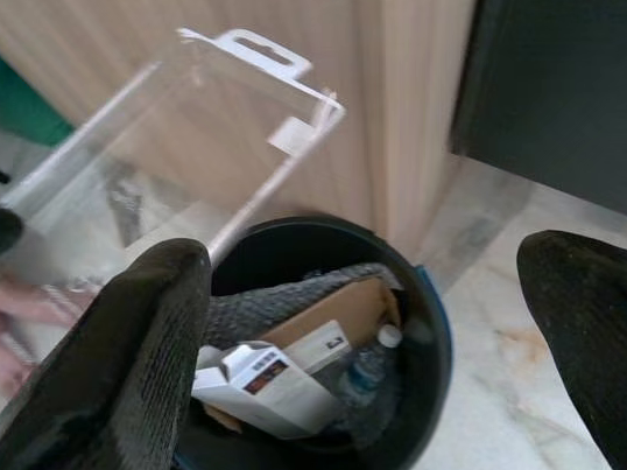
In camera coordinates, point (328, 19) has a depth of 28 cm.
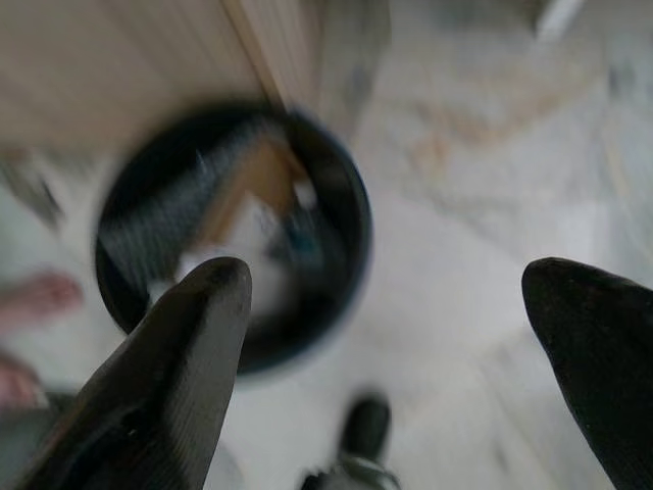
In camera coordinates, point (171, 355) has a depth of 6 cm.
